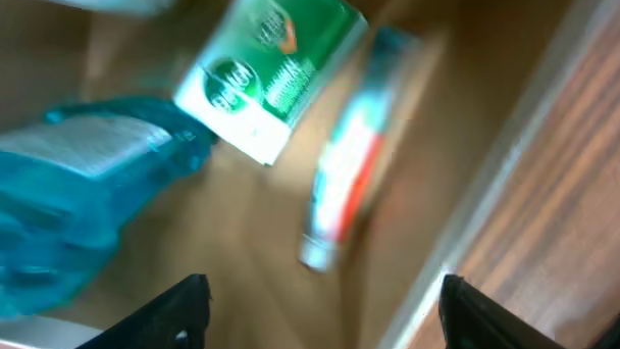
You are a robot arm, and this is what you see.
Input: what's the side-to-side gap from the fingers to the teal bottle located at column 83, row 183
A rough figure will do.
Output: 7 centimeters left
Input: Camera distance of the teal bottle located at column 83, row 183? A rough figure will do.
Output: 10 centimeters
Input: Operator here: in the gripper camera, should I jog up or down to aim at the teal bottle located at column 83, row 183?
Output: up
